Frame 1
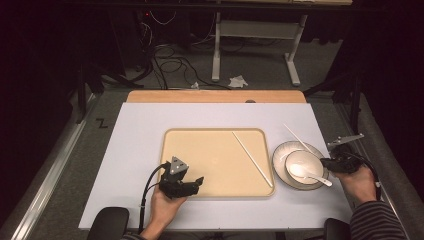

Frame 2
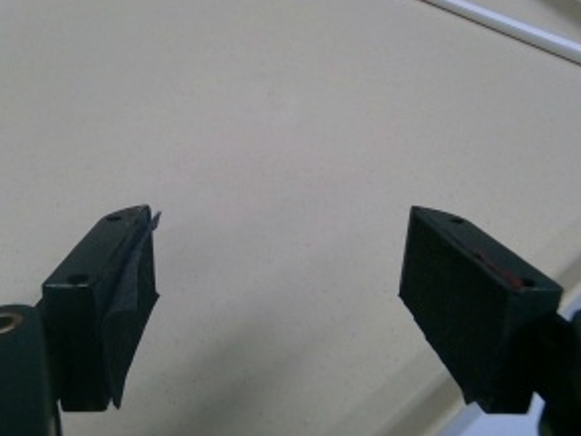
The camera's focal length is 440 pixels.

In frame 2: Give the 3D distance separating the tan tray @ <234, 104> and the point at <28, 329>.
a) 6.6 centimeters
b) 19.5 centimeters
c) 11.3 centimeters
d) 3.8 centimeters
b

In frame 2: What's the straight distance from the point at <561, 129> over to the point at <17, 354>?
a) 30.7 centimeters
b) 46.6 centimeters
a

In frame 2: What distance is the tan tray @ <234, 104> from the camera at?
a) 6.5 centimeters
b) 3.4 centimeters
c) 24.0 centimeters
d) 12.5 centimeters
c

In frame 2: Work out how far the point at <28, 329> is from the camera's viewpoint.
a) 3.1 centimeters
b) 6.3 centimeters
b

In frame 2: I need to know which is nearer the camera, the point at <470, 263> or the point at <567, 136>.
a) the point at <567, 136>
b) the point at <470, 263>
b

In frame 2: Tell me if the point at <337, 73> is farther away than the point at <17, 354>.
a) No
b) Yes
b

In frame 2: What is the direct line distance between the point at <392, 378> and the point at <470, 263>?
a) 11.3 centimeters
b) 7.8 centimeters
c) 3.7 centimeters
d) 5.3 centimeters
a

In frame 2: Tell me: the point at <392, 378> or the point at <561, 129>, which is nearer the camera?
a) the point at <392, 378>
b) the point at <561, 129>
a

